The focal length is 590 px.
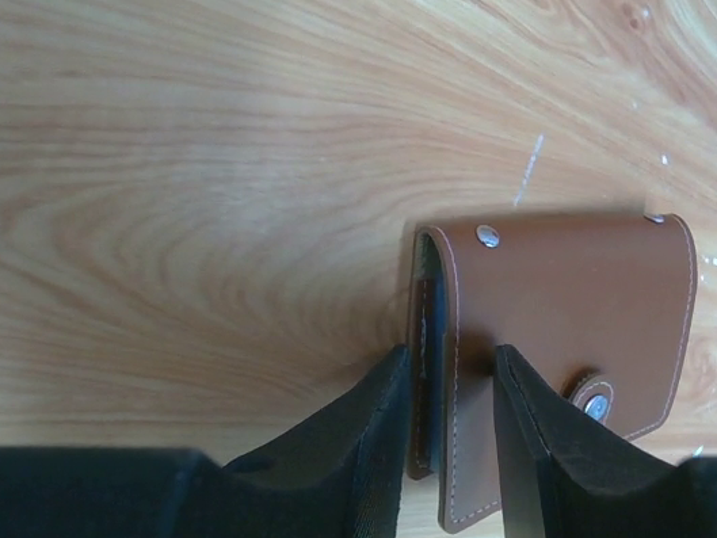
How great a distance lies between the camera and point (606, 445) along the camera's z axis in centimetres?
7.7

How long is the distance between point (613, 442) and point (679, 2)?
169 millimetres

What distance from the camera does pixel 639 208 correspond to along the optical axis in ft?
0.636

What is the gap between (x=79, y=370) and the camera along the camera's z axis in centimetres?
11.5

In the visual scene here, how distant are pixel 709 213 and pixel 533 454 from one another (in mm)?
196

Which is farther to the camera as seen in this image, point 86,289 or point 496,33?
point 496,33

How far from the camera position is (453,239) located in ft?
0.467

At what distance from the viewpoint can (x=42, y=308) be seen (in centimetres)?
11.0

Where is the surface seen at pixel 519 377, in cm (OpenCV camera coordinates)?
(3.1, 2.1, 11.0)

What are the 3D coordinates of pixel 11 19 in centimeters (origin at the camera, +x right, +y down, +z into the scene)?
(-5.2, -3.8, 9.8)

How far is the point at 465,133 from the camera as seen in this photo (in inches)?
5.81

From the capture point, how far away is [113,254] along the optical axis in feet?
0.371

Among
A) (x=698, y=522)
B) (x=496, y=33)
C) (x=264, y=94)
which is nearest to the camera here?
(x=698, y=522)

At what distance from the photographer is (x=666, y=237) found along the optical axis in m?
0.177

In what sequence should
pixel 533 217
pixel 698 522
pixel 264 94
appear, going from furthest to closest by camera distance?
pixel 533 217, pixel 264 94, pixel 698 522

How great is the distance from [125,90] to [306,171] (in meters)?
0.037

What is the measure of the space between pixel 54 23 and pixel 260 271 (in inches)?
2.17

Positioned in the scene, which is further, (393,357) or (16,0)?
(393,357)

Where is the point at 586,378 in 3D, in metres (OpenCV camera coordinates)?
(0.070, 0.034, 0.171)

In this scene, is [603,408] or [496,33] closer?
[496,33]

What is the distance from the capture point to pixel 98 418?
0.118 m

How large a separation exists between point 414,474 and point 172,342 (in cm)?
7.5

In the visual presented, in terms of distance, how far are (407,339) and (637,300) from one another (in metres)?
0.080
